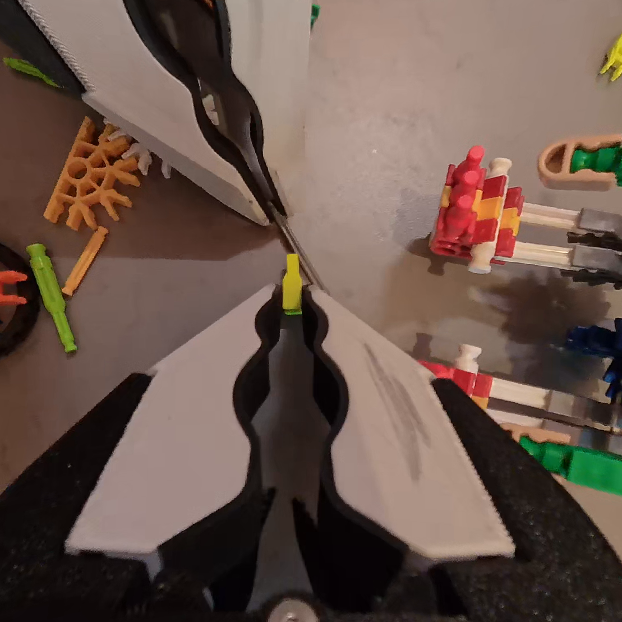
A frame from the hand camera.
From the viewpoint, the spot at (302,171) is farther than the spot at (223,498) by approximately 9.8 cm.
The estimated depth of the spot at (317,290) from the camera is 13.2 cm.
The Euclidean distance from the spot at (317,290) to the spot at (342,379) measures 4.2 cm.
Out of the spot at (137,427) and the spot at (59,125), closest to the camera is the spot at (137,427).
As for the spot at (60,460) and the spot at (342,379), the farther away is the spot at (342,379).
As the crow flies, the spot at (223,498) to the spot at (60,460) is 2.9 cm.
